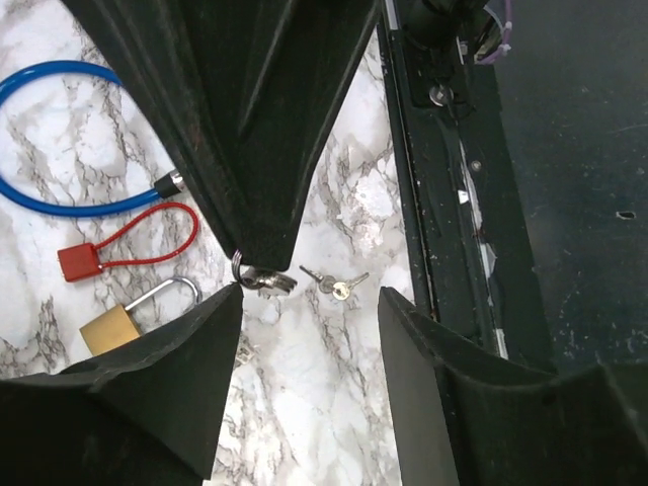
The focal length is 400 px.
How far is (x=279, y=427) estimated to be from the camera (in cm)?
39.6

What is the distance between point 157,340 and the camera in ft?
0.30

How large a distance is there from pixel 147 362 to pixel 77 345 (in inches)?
15.19

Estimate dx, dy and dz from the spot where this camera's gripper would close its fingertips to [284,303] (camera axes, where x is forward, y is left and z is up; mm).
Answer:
(272, 39, -40)

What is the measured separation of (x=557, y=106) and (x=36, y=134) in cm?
62.1

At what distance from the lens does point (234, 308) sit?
0.14 metres

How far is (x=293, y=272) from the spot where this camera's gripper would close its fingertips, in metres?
0.28

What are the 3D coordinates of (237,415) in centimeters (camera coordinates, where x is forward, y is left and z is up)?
(39.5, 8.9, -16.8)

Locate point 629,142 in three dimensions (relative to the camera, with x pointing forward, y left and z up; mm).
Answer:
(504, -389, 136)

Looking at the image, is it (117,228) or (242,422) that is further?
(117,228)

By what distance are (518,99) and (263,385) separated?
46.1 cm

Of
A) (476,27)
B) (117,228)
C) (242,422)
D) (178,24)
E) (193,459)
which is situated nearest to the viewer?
(178,24)

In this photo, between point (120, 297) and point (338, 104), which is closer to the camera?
point (338, 104)

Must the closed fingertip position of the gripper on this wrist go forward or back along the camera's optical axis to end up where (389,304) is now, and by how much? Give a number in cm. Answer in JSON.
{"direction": "back", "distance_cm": 2.0}

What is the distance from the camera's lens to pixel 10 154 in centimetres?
42.3

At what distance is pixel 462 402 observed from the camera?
59mm

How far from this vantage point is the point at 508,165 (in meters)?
0.48

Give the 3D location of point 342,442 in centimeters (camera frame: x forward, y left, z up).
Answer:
(40.0, -1.6, -19.8)

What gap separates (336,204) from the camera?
45.0 cm

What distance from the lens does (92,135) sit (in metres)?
0.44

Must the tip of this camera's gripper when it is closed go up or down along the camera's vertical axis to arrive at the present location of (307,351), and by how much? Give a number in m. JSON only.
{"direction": "down", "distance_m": 0.090}

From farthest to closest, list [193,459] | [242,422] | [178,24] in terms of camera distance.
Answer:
[242,422], [193,459], [178,24]

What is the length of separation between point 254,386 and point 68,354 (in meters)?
0.19

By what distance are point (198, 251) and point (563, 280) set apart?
41.5 centimetres

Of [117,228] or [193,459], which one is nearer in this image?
[193,459]

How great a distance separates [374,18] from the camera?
101mm

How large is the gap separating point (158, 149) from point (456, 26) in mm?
366
